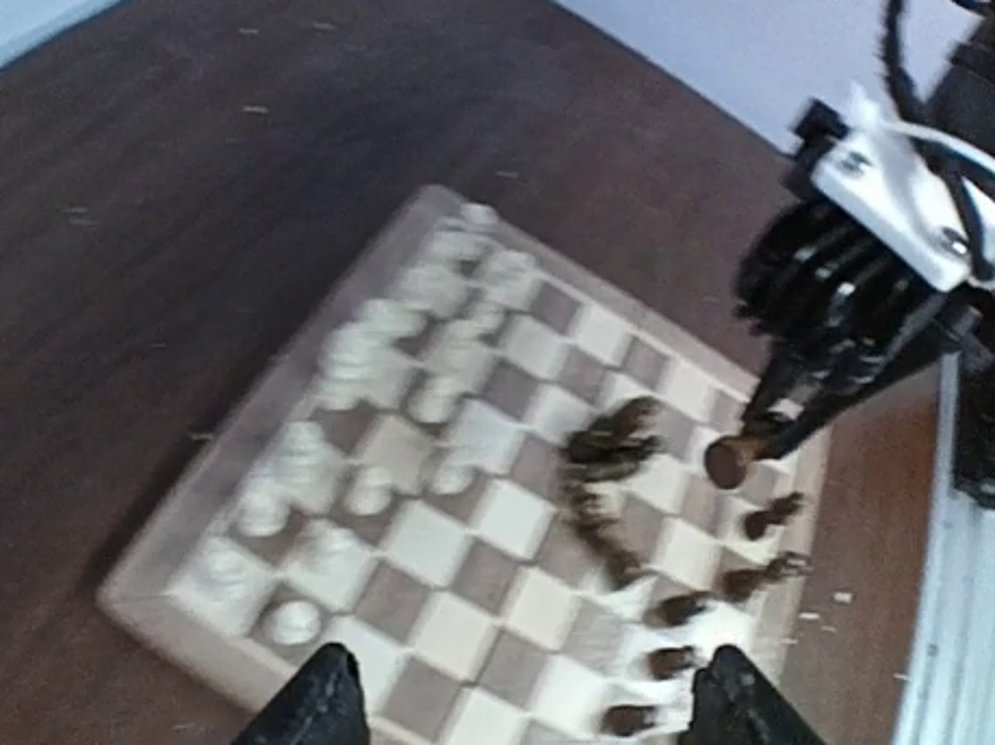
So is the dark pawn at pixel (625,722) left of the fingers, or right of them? My answer: right.
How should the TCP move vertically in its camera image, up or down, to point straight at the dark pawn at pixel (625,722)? Looks like down.
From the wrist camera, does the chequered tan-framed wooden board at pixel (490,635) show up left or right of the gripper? Left, no doubt.
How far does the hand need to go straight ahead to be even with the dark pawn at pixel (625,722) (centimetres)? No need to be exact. 12 centimetres ahead.
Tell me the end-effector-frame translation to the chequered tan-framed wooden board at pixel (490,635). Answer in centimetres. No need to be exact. It's 2 centimetres left, 16 centimetres down and 14 centimetres forward.
